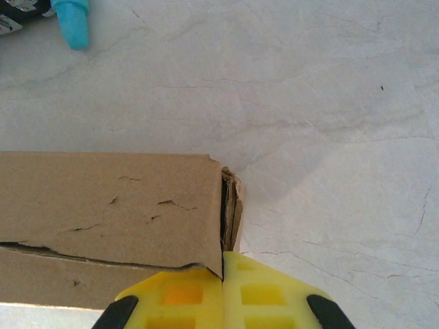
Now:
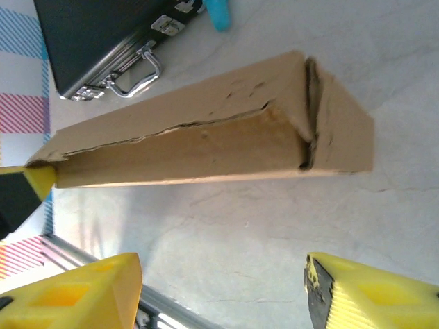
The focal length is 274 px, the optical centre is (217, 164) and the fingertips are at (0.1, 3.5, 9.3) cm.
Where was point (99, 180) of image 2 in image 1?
out of view
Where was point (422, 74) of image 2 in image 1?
[279, 145]
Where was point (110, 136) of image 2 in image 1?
out of view
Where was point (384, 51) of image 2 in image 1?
[250, 117]
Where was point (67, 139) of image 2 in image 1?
out of view
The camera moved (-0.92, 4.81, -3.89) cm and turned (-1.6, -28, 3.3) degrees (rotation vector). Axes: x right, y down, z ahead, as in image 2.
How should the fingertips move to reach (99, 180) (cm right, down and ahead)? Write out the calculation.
Same point in image 1: out of view, so can't triangulate
Depth ≈ 22.6 cm
Right of the camera = (x - centre x) · depth / focal length = (99 - 217) · 22.6 / 274 = -9.7 cm
Down from the camera = (y - centre y) · depth / focal length = (180 - 164) · 22.6 / 274 = 1.3 cm
Offset = (right, down, depth) - fingertips = (-9.7, 1.3, 22.6) - (0.1, 3.5, 9.3) = (-9.8, -2.2, 13.3) cm
Between the fingers? no
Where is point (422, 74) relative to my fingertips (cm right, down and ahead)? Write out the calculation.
Same point in image 1: (279, 145)
Lens distortion: small
With the camera's turn undone = (279, 145) rotated by (1.6, 28, -3.3) degrees = (451, 121)
Disparity in y = 121 - 74 = 47 px
Pixels from centre = 121 - 164 = -43 px
Depth = (focal length · move down - pixels from centre · move ahead) / disparity = (274 · 4.81 - (-43) · (-3.89)) / 47 = (1317.94 - 167.27) / 47 = 1150.67 / 47 = 24.5 cm
Right of the camera ≈ 18.6 cm
Down from the camera ≈ -8.1 cm
Offset = (right, down, depth) - fingertips = (18.6, -8.1, 24.5) - (0.1, 3.5, 9.3) = (18.5, -11.6, 15.2) cm
Between the fingers? no
